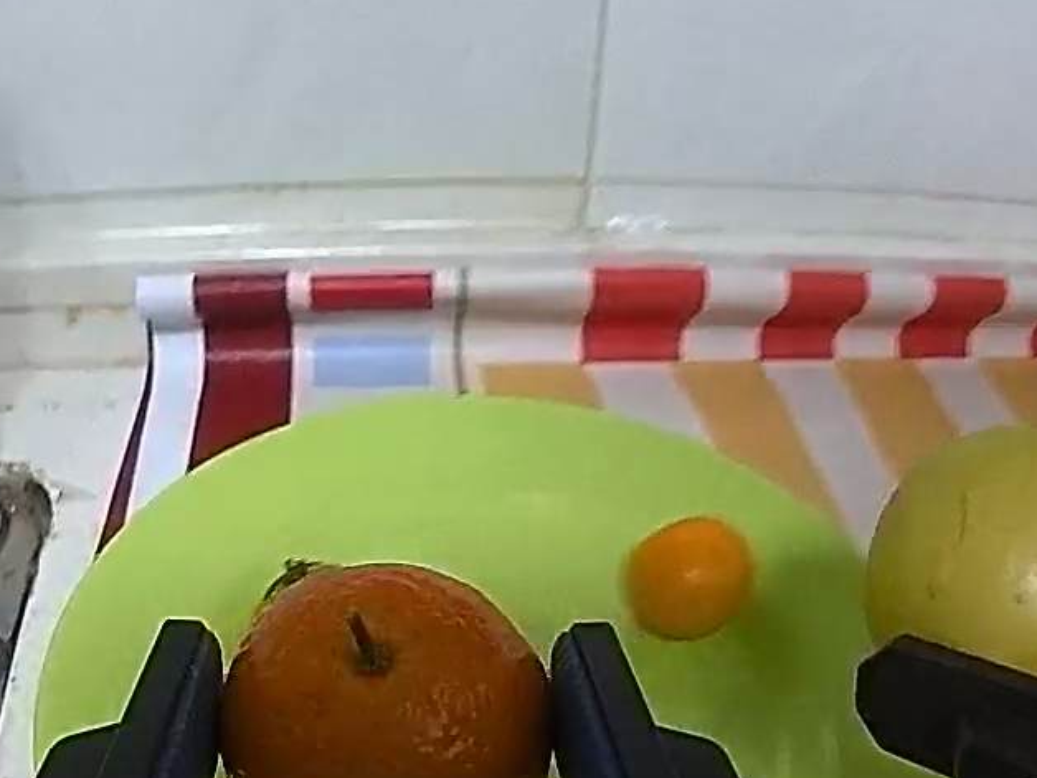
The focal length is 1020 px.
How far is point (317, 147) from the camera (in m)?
0.333
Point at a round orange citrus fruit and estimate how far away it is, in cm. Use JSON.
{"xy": [382, 722], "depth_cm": 10.1}
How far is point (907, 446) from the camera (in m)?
0.322
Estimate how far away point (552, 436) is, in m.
0.302
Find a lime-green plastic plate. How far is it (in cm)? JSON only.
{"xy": [511, 473], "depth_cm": 29.4}
